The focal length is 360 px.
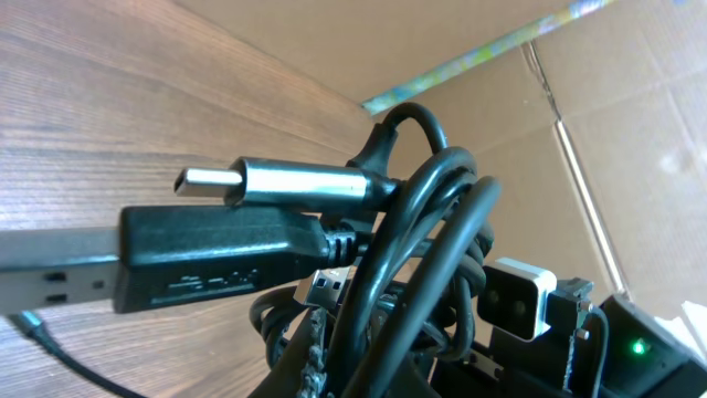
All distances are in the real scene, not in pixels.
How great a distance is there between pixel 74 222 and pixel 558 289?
42.5cm

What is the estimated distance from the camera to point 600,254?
28.89 inches

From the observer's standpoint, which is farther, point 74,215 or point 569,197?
point 569,197

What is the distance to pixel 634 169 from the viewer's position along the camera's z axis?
713 millimetres

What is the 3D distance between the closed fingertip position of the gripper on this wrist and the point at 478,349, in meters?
0.202

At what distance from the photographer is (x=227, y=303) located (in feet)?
1.532

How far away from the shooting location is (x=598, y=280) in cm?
73.4

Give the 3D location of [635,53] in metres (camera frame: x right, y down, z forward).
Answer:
(0.572, -0.296, 0.723)

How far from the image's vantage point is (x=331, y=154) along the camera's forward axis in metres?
0.800

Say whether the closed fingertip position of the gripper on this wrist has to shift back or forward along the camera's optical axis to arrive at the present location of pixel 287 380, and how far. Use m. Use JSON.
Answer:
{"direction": "back", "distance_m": 0.036}

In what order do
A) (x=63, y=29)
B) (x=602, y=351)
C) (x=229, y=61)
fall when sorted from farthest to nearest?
(x=229, y=61) → (x=63, y=29) → (x=602, y=351)

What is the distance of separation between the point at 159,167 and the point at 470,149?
0.697 metres

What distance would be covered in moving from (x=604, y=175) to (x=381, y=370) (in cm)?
85.2

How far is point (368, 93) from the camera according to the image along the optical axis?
956 mm

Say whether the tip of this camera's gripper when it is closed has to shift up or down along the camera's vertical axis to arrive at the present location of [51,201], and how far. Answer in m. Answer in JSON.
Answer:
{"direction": "up", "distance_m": 0.031}

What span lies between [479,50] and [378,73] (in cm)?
25.6

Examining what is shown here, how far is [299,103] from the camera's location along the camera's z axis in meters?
0.754

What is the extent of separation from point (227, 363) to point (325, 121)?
1.788ft

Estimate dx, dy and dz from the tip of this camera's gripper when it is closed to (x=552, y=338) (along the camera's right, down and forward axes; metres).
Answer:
(0.122, 0.051, 0.121)

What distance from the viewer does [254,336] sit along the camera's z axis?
485 millimetres

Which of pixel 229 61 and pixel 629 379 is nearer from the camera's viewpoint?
pixel 629 379

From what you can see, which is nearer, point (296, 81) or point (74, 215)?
point (74, 215)

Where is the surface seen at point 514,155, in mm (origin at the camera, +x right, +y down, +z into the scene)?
(372, -103, 835)

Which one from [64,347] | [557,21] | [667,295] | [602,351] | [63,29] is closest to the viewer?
[602,351]

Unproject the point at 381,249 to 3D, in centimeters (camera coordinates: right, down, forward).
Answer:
(0.7, 1.2, 9.0)

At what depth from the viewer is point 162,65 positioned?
495 mm

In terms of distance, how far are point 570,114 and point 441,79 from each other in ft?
1.045
